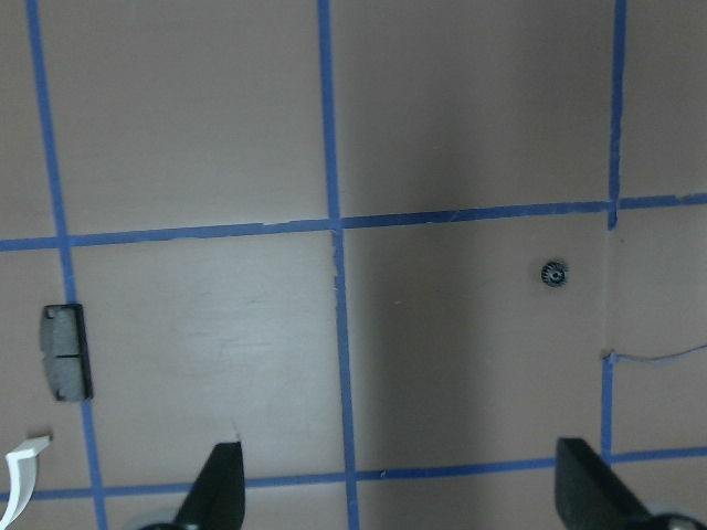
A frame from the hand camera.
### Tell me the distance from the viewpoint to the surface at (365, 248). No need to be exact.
452 millimetres

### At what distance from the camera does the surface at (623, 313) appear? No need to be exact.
464 millimetres

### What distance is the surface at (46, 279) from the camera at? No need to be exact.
455 millimetres

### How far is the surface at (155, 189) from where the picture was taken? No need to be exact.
443 millimetres

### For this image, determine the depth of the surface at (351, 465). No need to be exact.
486 millimetres

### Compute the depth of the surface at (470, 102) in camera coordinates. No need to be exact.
433 millimetres

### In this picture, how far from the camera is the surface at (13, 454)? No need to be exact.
455 millimetres

